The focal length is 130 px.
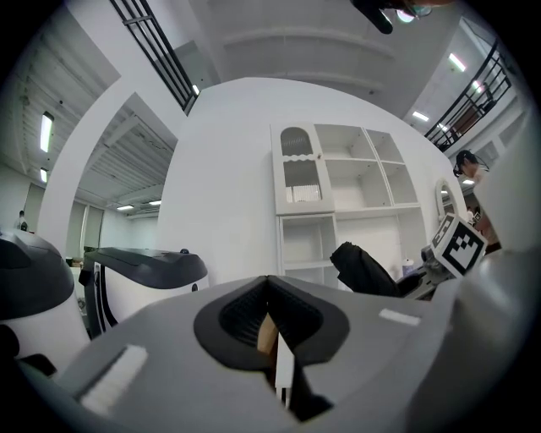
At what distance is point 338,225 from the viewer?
0.823 meters

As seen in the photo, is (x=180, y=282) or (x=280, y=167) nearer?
(x=180, y=282)

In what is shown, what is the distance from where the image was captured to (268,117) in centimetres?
113.3

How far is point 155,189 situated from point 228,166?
3.165 m

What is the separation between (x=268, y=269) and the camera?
78.3 cm

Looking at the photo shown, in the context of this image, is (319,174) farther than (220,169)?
No

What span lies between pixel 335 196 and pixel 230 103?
5.598 ft

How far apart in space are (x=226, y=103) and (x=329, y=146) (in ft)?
4.778

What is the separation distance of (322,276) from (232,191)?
0.873m

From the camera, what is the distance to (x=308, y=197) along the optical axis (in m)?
0.621

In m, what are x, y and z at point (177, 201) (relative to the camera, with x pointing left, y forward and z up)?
(0.828, 1.019, 0.119)

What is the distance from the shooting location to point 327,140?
89.7cm

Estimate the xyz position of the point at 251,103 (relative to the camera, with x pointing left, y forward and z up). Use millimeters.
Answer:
(199, 1250, 1348)

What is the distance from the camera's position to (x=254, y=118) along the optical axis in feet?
3.775

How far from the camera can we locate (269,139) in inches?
41.10

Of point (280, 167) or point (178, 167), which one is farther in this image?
point (178, 167)

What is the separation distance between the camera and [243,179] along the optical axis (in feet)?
3.172

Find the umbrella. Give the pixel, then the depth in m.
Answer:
(363, 269), 0.173 m
